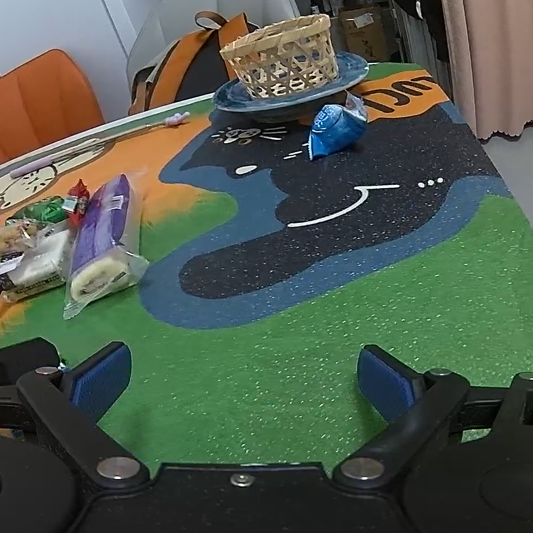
which direction does the long purple-wrapped roll need to be dragged to reach the blue plate at [352, 63], right or left?

right

The long purple-wrapped roll is the goal; which way does the blue plate at [352, 63] move relative to the camera: farther or closer?

closer

The woven basket at [284, 58] stays put; if you carried the long purple-wrapped roll there, would you move it right or left across the image?

right

To reach the blue packet, which way would the long purple-wrapped roll need to slide across the image, right or left?

right

Toward the woven basket at [284, 58] in the image: is the long purple-wrapped roll moved up or down?

up

